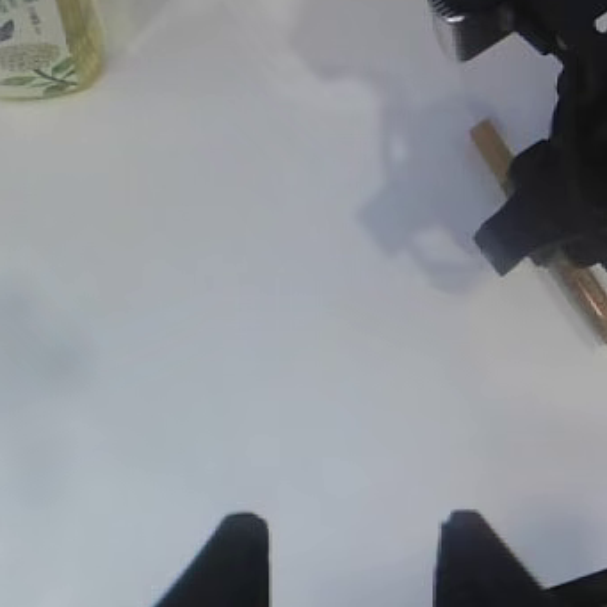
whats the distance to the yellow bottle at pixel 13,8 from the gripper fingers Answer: About 295 millimetres
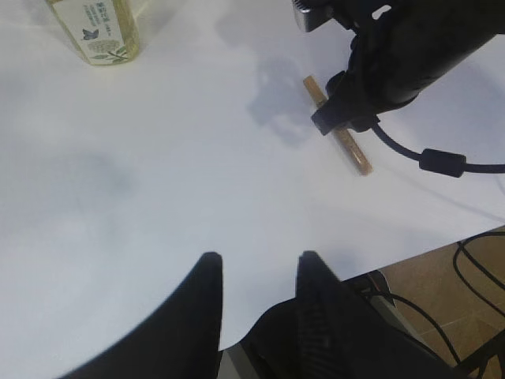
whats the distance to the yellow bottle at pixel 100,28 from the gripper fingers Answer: About 301 millimetres
